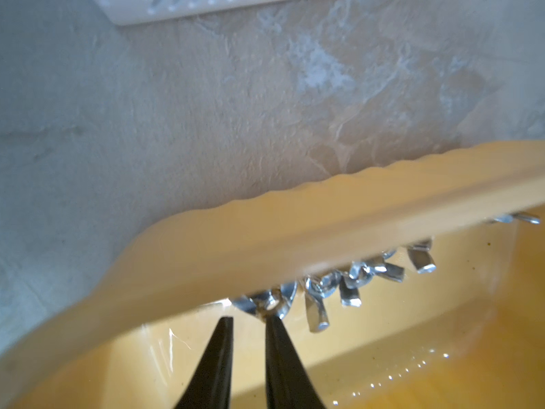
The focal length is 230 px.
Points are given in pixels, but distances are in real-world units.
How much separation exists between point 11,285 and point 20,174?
42mm

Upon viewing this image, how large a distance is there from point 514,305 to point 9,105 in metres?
0.278

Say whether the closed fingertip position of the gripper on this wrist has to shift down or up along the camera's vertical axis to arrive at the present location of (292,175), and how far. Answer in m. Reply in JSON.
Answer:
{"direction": "up", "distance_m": 0.060}

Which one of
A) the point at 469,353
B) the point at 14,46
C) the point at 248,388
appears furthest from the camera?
the point at 469,353

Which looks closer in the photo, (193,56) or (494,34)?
(193,56)

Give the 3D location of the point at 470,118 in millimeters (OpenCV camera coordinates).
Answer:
(99, -41, 123)

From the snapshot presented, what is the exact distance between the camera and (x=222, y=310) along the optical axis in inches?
4.30

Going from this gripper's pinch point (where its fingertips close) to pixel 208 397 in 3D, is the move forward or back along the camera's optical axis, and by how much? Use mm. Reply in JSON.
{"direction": "back", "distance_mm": 39}

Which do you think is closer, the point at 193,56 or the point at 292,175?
the point at 193,56

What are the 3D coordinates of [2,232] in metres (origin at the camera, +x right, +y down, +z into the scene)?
(-0.098, 0.010, 0.074)

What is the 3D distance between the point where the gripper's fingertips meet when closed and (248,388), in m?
0.058

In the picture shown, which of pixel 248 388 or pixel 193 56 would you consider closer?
pixel 193 56

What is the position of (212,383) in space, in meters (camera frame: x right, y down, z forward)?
(-0.016, 0.044, 0.060)

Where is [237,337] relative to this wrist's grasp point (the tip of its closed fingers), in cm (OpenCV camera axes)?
(-0.9, 1.5, 2.1)

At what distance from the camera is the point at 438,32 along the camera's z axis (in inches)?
4.15

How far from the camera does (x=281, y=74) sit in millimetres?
90

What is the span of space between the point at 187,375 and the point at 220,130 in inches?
4.47

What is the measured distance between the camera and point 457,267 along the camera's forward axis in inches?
5.95

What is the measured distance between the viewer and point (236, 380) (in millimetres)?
124

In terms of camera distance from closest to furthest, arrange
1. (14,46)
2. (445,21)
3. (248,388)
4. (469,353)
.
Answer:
(14,46)
(445,21)
(248,388)
(469,353)

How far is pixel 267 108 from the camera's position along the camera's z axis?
0.301 feet

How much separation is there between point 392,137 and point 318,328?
9.2 cm

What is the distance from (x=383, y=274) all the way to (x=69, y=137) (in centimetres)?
14.3

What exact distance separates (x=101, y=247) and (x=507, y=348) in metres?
0.248

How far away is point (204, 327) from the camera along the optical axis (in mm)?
109

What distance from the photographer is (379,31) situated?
97mm

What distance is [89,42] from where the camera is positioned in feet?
0.223
